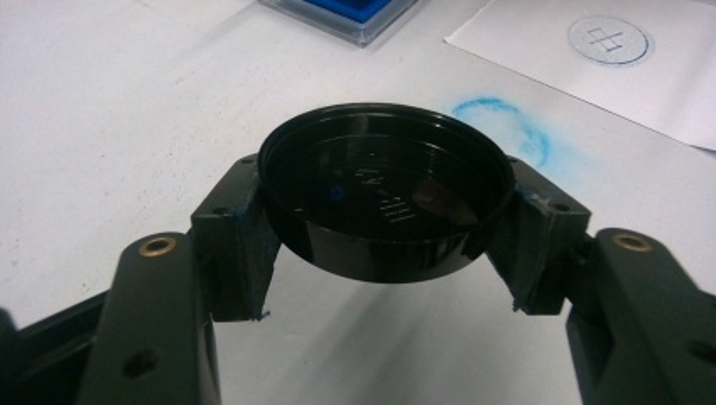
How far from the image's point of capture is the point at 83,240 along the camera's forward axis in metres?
0.15

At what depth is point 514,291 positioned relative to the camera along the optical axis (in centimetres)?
8.7

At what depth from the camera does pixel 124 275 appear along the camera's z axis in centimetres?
6.4

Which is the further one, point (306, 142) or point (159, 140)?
point (159, 140)

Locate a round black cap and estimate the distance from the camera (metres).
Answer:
(384,198), 0.100 metres

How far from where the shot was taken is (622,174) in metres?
0.15

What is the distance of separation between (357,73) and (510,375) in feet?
0.51

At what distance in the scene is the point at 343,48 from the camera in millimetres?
206

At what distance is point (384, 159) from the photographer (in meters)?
0.11

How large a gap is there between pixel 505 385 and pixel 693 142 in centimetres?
13.7

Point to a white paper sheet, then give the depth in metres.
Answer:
(541,58), 0.192 metres

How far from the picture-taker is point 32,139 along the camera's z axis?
0.18 metres

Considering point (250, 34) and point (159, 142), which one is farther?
point (250, 34)

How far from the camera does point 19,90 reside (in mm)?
205

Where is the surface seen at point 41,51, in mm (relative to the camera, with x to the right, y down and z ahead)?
(-194, -93, 223)

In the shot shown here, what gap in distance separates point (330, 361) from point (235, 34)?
19.4 centimetres

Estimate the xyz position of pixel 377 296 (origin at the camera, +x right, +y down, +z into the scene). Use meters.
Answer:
(0.007, 0.034, 0.133)

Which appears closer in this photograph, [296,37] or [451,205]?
[451,205]
